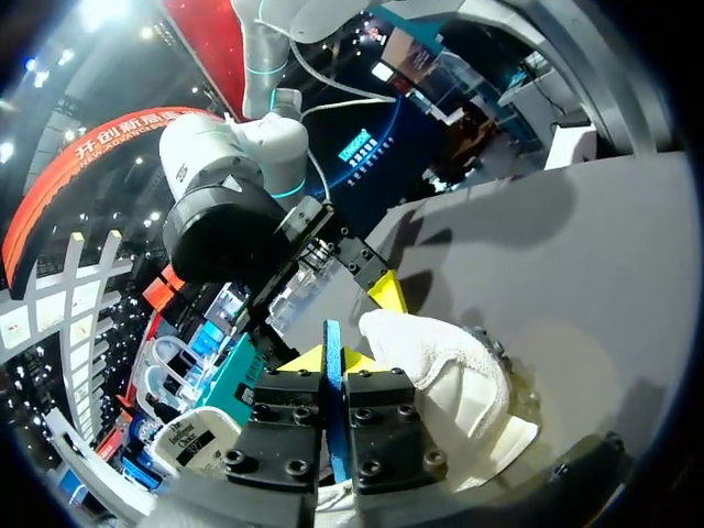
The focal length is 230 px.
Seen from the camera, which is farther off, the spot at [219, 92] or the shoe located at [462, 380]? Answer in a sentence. Looking at the spot at [219, 92] and the shoe located at [462, 380], the one further back is the spot at [219, 92].
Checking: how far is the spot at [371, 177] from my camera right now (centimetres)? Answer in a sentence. The spot at [371, 177] sits 227.1 centimetres from the camera.
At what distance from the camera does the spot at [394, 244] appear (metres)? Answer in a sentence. The estimated depth of the spot at [394, 244] from the camera is 0.569 metres.
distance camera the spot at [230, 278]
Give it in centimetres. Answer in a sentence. In camera coordinates, the spot at [230, 278] has a depth of 16.6 centimetres.
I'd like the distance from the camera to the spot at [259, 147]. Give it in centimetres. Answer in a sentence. In this image, the depth of the spot at [259, 147] is roughly 25.4 centimetres.
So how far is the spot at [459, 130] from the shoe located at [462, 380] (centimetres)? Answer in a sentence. A string stretched from the spot at [459, 130] to the shoe located at [462, 380] would measure 421.5 centimetres.
